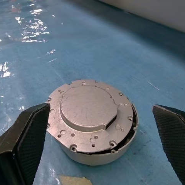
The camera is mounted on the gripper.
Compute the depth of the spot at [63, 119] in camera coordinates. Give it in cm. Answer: 14.5 cm.
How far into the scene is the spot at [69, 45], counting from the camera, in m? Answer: 0.346 m.
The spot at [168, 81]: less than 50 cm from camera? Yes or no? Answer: Yes.
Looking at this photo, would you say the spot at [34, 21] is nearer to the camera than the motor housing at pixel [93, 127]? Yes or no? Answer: No.
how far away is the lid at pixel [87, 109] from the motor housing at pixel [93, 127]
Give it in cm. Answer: 2.1 cm.
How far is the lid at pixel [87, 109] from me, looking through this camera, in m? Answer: 0.149 m.
